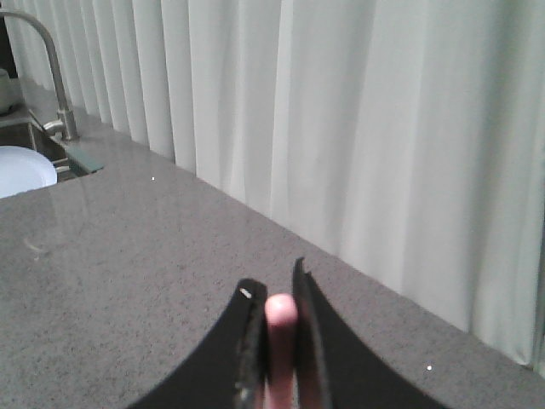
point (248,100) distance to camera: 843 mm.
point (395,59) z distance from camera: 580 mm.
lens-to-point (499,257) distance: 552 mm.
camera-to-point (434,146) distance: 570 mm.
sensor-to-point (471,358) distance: 593 mm.
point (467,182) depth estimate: 549 mm.
